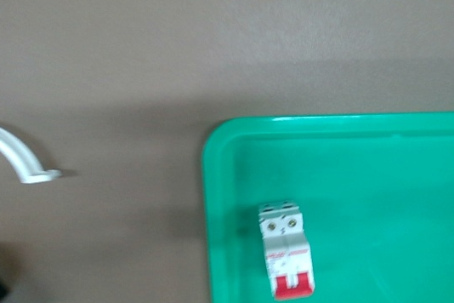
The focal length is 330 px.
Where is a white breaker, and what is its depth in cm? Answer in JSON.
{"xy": [287, 252], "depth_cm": 26.3}
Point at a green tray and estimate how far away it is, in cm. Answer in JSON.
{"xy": [403, 195], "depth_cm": 31.5}
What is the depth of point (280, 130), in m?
0.28
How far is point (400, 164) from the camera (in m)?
0.30
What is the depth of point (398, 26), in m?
0.27
